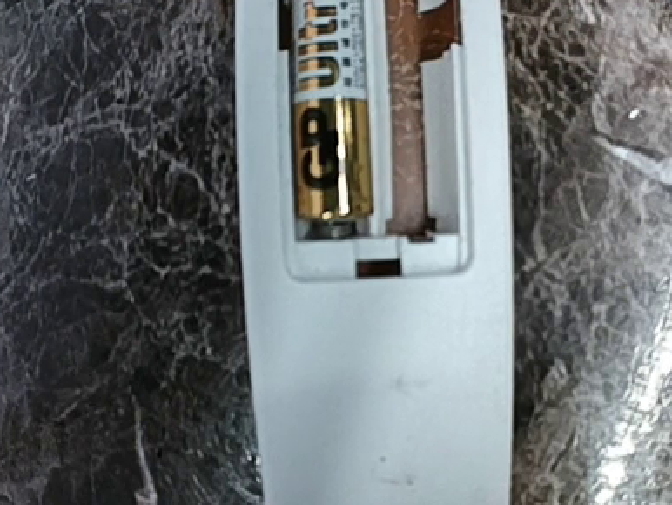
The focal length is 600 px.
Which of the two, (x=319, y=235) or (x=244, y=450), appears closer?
(x=319, y=235)

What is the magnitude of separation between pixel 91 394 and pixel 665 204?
0.365 ft

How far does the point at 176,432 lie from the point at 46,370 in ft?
0.103

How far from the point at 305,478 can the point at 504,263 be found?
0.128ft

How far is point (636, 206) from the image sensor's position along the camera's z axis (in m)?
0.088

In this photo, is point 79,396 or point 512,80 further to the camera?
point 79,396

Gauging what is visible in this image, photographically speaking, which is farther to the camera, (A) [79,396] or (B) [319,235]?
(A) [79,396]

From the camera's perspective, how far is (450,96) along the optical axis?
7.5 cm

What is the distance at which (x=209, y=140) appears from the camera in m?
0.101

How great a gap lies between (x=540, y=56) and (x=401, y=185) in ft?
0.109

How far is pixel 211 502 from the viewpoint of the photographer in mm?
108

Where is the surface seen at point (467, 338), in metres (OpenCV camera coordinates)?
(0.017, 0.011, 0.076)

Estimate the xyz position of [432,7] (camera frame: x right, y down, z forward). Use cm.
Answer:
(1.3, -3.4, 7.8)

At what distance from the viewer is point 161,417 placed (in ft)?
0.354

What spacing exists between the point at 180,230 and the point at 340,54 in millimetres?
46

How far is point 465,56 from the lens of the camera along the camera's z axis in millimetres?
73

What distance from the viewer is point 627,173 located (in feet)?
0.289

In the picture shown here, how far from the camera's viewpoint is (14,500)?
118mm

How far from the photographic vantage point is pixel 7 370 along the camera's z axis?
0.375 feet

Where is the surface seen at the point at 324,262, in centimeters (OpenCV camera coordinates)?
(-0.1, 0.1, 7.6)
